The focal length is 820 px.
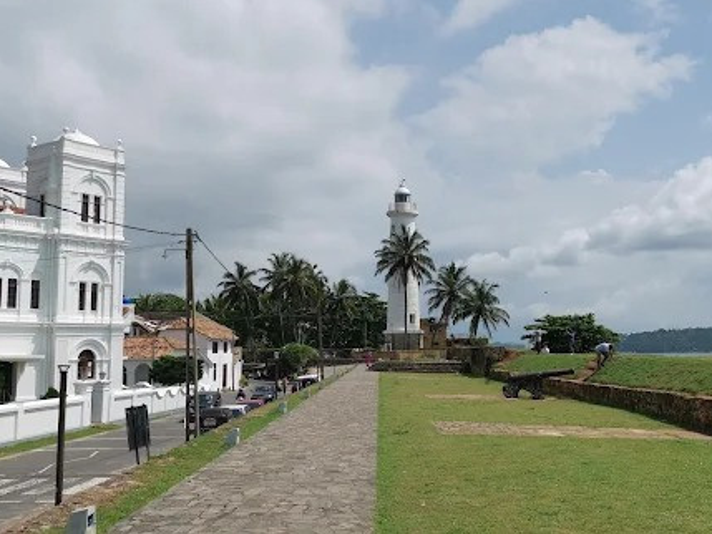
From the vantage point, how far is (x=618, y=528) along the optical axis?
338 inches

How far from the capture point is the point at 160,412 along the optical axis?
43.5 meters

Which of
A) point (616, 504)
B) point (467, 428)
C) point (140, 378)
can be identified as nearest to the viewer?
point (616, 504)

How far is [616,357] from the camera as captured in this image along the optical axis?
111 feet

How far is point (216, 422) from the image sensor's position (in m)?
31.9

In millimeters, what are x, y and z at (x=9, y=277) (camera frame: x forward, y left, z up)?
(44132, 17854, -561)

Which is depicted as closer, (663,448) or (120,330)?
(663,448)

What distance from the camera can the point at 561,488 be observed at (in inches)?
436

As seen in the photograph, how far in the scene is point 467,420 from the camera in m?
22.4

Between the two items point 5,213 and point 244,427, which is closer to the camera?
point 244,427

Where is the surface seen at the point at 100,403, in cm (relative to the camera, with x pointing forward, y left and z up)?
(3779, 1136, -612)

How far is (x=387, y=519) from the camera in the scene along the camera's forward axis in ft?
30.2

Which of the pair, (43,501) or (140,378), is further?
(140,378)

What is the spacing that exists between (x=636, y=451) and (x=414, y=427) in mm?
6194

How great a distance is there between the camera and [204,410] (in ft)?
106

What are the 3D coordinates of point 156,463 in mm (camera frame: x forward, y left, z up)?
(14603, 3437, -3417)

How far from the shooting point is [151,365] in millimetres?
55777

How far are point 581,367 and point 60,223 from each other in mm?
28629

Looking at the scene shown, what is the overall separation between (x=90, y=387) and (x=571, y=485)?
3054 cm

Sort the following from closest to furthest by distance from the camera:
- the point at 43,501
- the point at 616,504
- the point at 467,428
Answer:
1. the point at 616,504
2. the point at 43,501
3. the point at 467,428

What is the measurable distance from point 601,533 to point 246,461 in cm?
754

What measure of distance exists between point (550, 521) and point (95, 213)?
42.6m

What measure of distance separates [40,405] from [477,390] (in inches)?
736
